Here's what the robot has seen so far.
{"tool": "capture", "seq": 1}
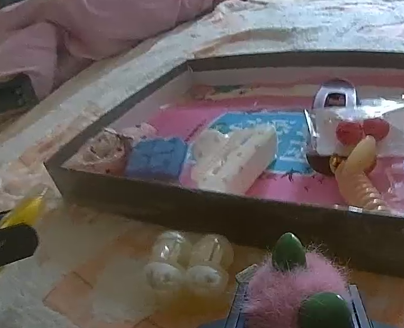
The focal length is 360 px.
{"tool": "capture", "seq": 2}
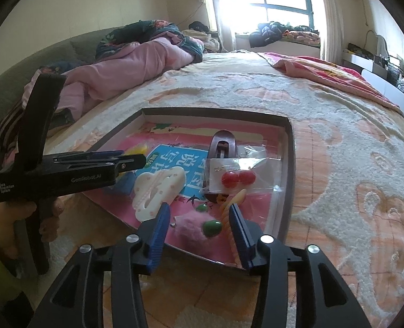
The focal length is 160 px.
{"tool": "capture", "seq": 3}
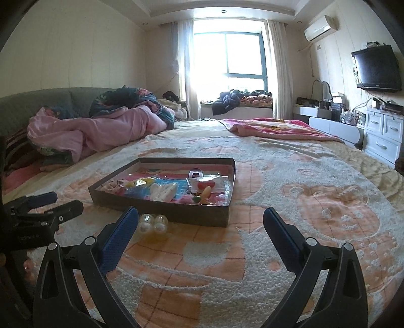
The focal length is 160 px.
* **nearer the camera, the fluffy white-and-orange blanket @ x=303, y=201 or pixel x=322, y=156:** fluffy white-and-orange blanket @ x=303, y=201
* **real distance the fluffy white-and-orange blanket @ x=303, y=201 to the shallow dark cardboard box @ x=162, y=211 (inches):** 10
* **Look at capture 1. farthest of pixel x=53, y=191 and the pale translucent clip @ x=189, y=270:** pixel x=53, y=191
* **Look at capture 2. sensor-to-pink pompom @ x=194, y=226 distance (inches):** 5
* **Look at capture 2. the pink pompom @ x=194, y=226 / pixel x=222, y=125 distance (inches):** 8
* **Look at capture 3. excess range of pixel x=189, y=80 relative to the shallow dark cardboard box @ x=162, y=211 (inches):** 88
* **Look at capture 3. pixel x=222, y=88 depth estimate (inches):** 120
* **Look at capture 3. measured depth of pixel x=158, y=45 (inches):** 95
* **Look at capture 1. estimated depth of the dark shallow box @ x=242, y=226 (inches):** 7
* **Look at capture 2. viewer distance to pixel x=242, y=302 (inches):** 4
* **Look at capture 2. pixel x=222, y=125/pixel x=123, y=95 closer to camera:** pixel x=222, y=125
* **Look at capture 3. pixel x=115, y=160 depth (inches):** 23
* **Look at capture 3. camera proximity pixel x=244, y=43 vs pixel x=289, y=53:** pixel x=289, y=53
